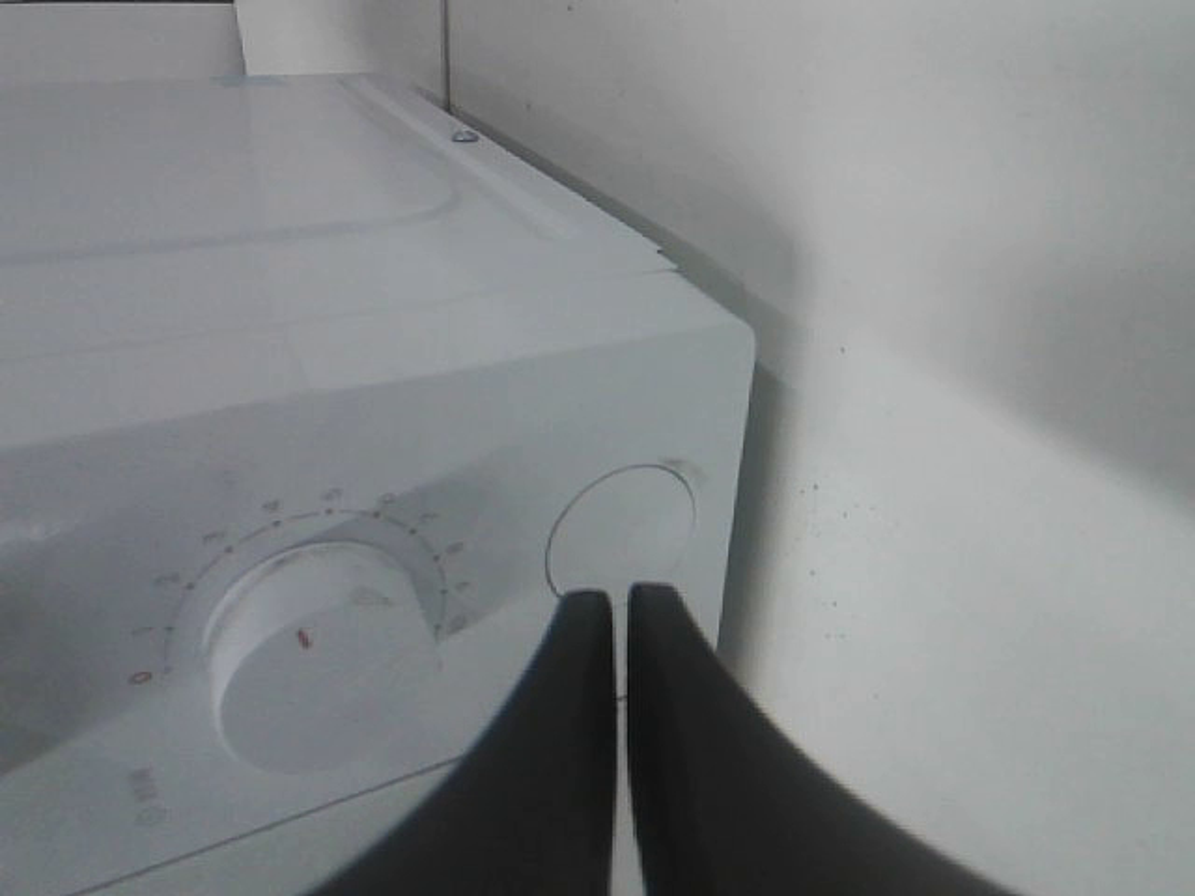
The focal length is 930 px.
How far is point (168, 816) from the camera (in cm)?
17.4
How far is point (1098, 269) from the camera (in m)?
0.140
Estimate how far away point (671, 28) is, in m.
0.239
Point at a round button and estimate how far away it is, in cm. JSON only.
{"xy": [322, 643], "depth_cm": 15.1}
